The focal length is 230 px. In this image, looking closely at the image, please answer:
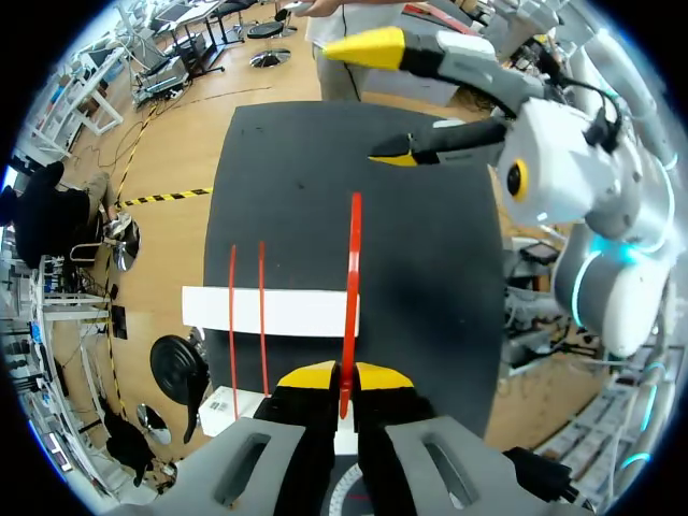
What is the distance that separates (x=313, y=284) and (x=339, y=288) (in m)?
0.049

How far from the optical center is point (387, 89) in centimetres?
133.8

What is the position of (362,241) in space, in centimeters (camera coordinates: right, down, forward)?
(2.7, -4.7, 44.0)

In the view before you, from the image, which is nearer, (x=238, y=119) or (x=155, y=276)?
(x=238, y=119)

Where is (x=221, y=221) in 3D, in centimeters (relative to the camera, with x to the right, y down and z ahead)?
(-25.9, -8.9, 40.7)

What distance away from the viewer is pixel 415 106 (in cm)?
139.9

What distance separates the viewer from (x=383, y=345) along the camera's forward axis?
1.397 ft

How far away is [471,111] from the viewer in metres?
1.484

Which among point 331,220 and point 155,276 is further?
point 155,276

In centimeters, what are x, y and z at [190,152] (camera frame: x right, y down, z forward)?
(-109.6, -78.8, 115.0)

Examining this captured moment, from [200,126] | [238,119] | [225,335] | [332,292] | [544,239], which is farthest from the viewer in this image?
[544,239]

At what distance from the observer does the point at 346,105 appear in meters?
0.470

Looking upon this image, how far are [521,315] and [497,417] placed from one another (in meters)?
0.968

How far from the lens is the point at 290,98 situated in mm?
1268

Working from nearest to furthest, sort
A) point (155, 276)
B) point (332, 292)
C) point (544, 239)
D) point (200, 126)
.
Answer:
point (332, 292), point (155, 276), point (200, 126), point (544, 239)

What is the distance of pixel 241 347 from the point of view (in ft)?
1.280

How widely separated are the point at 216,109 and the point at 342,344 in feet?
6.007

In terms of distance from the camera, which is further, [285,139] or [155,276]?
[155,276]

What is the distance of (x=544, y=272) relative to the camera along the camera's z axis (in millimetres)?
1052

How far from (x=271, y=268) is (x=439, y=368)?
0.408 m

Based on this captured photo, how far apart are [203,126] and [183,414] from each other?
202.3cm

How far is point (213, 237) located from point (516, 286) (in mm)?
1429

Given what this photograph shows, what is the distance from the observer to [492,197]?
0.496 meters
